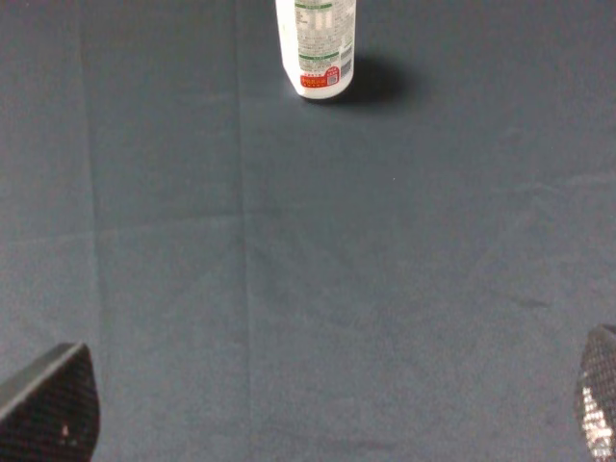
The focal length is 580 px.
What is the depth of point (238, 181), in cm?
42.3
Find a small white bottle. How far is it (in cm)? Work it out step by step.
Pixel: (315, 28)
Opposite edges: (281, 49), (353, 49)
Span in pixels = 353 - 281 = 72 px
Actual span: about 5.3 cm
Depth = focal length * actual span / span in pixels = 580 * 5.3 / 72 = 42.7 cm
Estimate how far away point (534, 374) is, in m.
0.358
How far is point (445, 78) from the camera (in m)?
0.457
